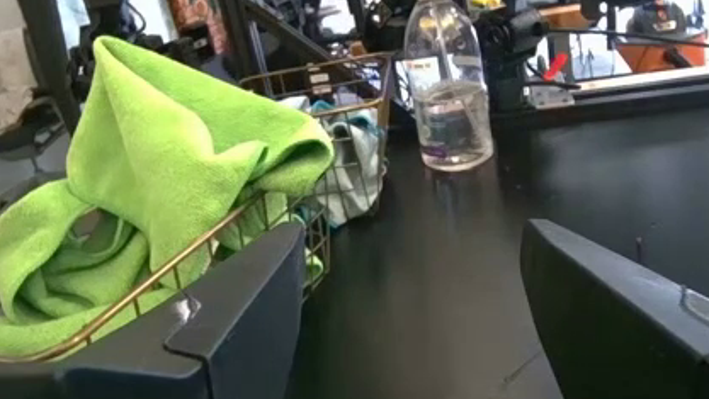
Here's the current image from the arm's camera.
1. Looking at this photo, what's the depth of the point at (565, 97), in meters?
Around 0.736 m.
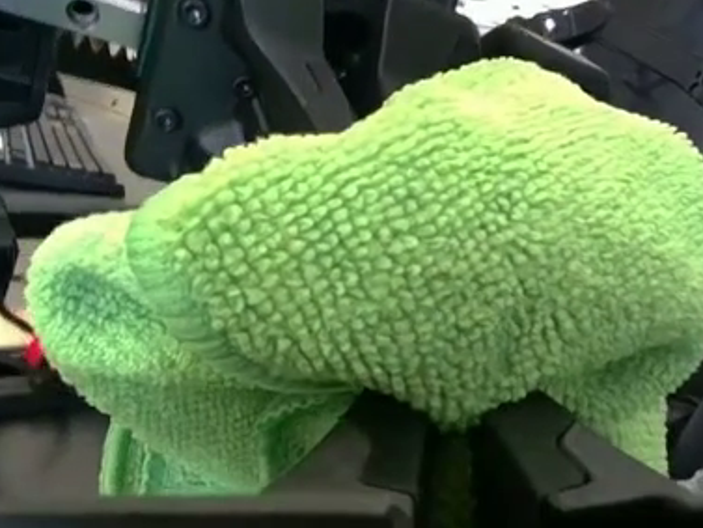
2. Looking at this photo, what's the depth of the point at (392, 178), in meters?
Around 0.077 m.
